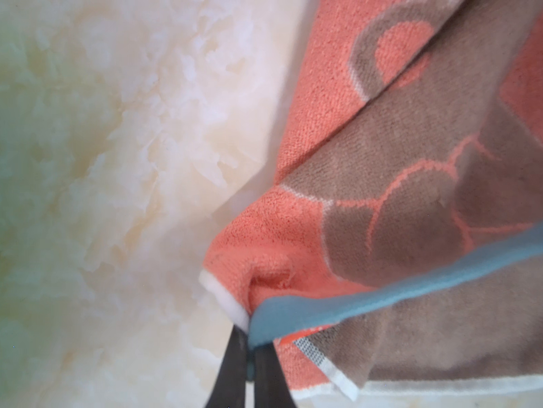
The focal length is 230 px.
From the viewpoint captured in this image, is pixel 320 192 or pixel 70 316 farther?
pixel 70 316

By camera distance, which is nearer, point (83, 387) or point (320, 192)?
point (320, 192)

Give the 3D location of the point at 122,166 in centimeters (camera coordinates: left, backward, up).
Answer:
(9.1, -13.1, 2.2)

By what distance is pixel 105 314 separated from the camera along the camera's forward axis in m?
0.14

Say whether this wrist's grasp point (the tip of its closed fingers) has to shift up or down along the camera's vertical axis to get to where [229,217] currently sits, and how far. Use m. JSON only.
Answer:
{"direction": "up", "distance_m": 0.043}

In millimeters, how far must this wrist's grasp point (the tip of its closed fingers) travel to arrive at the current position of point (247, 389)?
78

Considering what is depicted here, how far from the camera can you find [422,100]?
0.11 m

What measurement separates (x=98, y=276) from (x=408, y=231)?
183 millimetres

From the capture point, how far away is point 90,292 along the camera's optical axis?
0.14 meters

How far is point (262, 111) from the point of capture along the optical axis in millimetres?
130

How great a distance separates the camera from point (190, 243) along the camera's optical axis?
0.446ft

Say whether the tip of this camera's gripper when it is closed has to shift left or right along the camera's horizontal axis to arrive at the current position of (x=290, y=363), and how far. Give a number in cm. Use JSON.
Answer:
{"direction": "right", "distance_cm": 2.0}

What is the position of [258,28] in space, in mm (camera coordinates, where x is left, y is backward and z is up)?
(8, -126, 91)

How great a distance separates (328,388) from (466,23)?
0.560 ft

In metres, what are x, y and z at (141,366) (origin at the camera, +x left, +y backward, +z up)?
(0.086, -0.142, -0.099)

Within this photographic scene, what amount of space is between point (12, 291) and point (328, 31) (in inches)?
9.43

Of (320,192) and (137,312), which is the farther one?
(137,312)

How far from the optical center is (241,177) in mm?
133

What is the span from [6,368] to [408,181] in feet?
0.91

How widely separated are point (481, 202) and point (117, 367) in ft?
0.76

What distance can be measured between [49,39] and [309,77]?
0.512 ft

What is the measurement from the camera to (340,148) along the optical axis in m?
0.11

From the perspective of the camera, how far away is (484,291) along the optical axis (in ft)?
0.44

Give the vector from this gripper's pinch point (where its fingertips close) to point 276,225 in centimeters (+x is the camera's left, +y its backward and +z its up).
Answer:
(-1.2, -2.7, 4.0)

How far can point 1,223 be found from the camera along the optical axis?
132 mm
